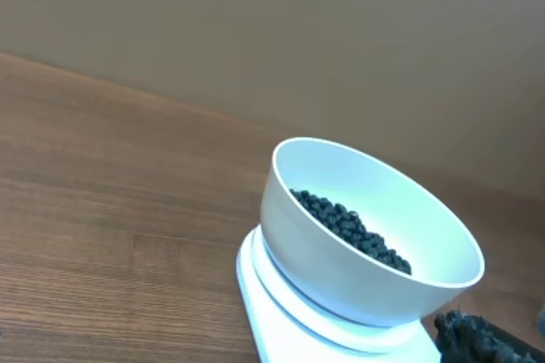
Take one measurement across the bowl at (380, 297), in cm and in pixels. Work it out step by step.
True size ≈ 13.5 cm
Edges: (265, 191), (463, 290)
Size in the image = √((463 - 265)² + (290 - 191)²) = 221 px
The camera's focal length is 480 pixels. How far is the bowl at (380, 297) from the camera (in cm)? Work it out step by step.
Depth = focal length × true size / size in the image = 480 × 13.5 / 221 = 29.3 cm
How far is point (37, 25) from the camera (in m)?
0.550
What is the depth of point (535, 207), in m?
0.837
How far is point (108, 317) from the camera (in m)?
0.299
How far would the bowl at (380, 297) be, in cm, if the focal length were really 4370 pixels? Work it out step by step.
Depth = focal length × true size / size in the image = 4370 × 13.5 / 221 = 266.9 cm
